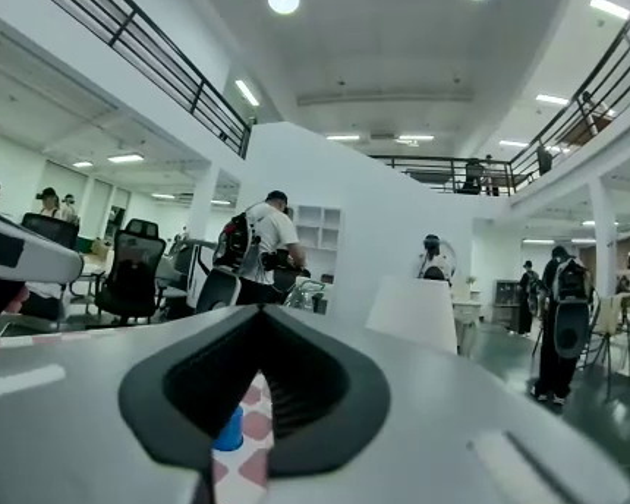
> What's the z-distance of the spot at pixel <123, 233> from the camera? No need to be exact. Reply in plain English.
1.5m or so.
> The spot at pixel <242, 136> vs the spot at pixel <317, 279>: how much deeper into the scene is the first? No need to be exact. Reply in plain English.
Approximately 0.5m.
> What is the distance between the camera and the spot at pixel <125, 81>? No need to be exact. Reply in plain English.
I'd say 1.2m.
